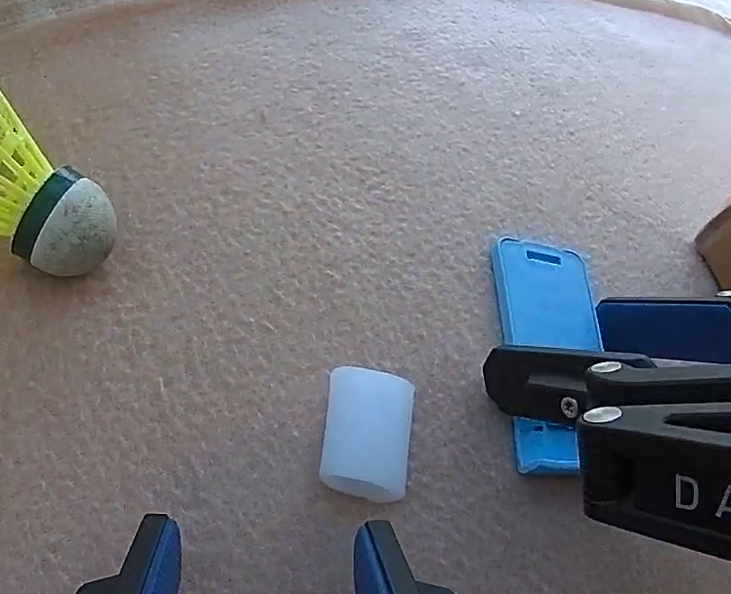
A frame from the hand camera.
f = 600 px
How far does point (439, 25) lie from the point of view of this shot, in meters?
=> Around 0.256 m.
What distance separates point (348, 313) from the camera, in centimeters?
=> 16.7 cm.
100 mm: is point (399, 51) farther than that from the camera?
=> Yes
